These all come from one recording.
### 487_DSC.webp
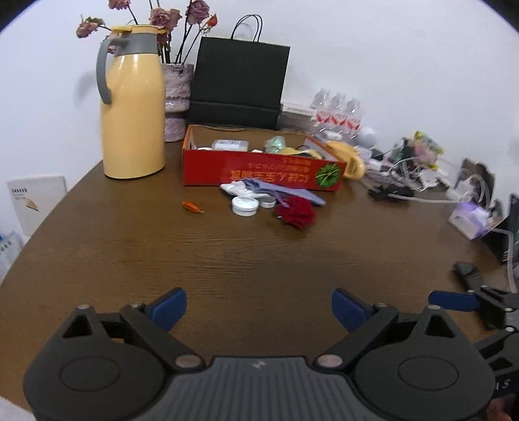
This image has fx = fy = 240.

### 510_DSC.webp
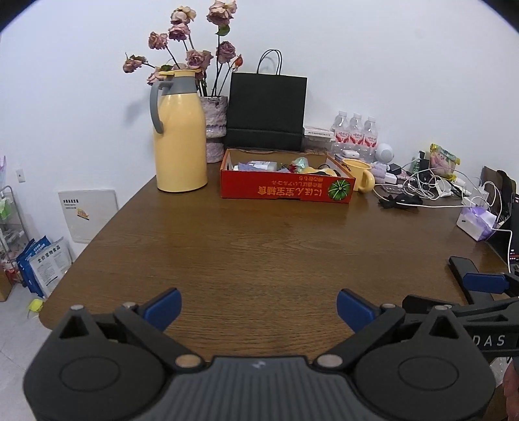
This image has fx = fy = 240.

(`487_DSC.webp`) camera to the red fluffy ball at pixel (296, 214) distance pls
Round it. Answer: 0.36 meters
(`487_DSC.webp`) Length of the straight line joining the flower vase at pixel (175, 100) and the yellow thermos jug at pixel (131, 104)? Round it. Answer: 0.27 meters
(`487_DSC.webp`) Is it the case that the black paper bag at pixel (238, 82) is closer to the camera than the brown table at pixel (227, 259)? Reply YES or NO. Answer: NO
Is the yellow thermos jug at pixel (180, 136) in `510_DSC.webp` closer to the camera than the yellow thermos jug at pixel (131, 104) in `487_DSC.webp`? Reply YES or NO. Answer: NO
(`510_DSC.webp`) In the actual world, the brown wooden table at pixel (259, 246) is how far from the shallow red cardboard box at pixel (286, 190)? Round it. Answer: 0.21 meters
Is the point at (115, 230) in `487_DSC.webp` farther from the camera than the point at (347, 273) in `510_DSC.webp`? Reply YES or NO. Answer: NO
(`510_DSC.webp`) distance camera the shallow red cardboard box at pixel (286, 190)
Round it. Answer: 0.56 meters
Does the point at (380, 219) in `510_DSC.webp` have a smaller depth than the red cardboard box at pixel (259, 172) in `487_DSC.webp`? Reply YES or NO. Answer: NO
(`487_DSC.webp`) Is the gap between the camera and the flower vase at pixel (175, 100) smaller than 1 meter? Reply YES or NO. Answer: YES
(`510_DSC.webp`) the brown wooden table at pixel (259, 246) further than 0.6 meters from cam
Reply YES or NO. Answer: NO
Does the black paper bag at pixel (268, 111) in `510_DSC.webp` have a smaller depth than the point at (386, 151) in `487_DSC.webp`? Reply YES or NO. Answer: YES
